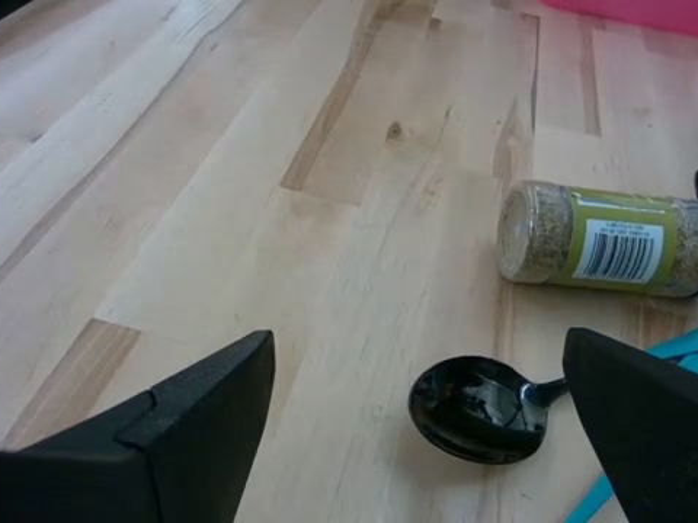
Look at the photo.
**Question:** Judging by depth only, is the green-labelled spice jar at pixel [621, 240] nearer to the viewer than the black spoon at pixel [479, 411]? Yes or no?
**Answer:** no

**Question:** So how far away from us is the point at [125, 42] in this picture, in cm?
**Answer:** 32.0 centimetres

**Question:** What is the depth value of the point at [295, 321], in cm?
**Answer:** 20.0 centimetres

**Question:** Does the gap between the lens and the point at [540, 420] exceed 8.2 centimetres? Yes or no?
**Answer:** yes

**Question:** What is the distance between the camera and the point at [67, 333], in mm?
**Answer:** 191 millimetres

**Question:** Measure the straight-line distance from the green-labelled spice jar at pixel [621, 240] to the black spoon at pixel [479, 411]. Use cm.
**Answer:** 9.5 centimetres

